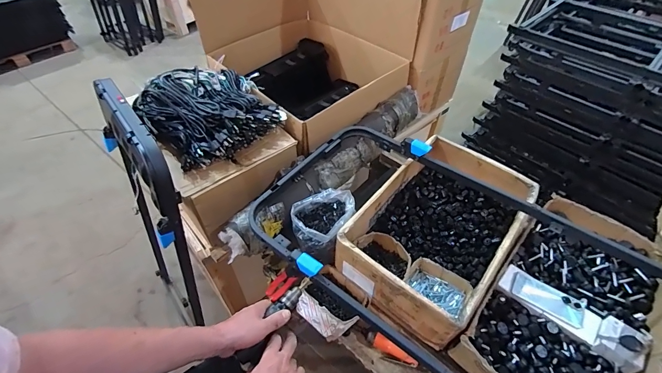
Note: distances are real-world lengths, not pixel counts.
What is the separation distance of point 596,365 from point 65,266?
87.22 inches

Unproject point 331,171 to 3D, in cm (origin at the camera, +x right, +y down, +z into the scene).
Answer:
(0.1, -4.7, 100.0)

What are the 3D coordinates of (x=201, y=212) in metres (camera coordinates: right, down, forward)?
(-0.343, 0.069, 0.879)

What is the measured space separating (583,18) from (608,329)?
1618mm

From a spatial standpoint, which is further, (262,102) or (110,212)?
(110,212)

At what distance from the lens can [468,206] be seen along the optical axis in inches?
42.02

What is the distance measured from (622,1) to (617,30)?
1.529 feet

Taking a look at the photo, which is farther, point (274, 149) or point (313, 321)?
point (274, 149)

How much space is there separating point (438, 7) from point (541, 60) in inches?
26.51

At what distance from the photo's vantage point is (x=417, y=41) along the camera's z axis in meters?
1.176

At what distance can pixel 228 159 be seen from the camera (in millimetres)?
962

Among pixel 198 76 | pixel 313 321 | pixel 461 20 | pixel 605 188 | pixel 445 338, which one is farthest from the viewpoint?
pixel 605 188

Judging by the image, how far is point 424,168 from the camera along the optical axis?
1143 mm

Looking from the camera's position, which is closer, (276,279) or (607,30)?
(276,279)

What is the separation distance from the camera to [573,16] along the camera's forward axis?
166.4 centimetres

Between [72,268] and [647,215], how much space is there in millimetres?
2853

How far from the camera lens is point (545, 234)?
998mm

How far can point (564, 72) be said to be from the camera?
4.620ft

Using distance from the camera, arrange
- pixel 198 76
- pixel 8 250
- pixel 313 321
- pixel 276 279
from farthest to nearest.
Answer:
pixel 8 250 → pixel 198 76 → pixel 276 279 → pixel 313 321

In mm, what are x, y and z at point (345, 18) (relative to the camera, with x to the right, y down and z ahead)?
(62, -724, 1434)

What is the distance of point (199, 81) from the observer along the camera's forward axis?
3.463 feet

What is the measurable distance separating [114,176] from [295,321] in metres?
1.539

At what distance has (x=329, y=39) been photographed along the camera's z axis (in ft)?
4.914
